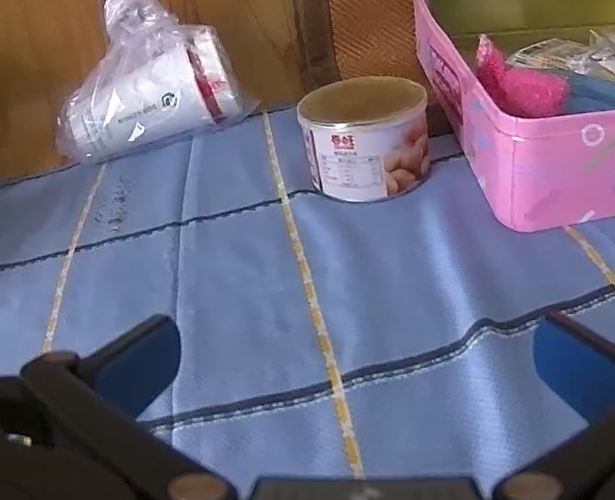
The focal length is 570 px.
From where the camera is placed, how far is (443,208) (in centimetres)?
32.6

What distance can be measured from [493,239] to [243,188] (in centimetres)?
17.7

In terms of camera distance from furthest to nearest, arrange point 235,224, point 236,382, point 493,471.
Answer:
1. point 235,224
2. point 236,382
3. point 493,471

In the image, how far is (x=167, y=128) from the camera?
1.522 feet

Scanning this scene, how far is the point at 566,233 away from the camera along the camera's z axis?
11.31 inches

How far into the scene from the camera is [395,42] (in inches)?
20.38

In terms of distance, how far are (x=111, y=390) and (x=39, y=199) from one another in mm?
394

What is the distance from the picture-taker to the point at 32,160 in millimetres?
550

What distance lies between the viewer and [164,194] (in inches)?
16.05

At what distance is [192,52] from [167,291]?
22.9 cm

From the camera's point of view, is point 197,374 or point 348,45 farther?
point 348,45

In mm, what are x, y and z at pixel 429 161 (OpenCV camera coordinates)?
(79, -57, 358)

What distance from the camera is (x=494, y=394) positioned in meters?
0.22

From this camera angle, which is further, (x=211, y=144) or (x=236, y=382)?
(x=211, y=144)

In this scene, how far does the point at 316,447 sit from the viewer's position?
0.721 feet

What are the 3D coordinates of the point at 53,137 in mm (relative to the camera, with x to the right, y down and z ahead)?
(-269, -110, 544)

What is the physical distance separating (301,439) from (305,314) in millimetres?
73

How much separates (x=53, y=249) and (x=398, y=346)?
0.26 metres

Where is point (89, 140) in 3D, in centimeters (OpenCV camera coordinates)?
(-19.2, -9.1, 46.1)

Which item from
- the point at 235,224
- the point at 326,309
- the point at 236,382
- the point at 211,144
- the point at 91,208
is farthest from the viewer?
the point at 211,144

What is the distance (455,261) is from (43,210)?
325mm

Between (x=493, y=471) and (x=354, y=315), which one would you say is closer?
(x=493, y=471)

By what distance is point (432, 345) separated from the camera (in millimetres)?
249
